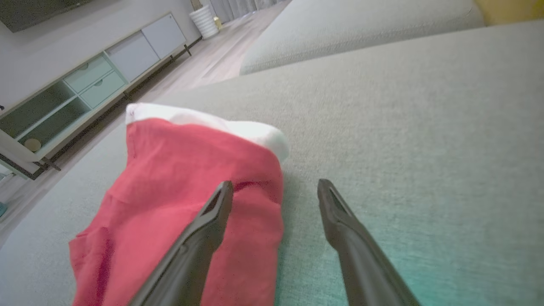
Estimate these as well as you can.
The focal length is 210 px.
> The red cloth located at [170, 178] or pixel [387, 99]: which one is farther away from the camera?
pixel [387, 99]
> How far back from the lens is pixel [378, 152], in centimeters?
about 15cm
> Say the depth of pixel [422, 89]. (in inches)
about 7in
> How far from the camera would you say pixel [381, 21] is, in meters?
about 0.42m
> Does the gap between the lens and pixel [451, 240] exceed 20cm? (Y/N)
N
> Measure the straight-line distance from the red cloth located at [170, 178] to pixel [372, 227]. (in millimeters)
about 128mm
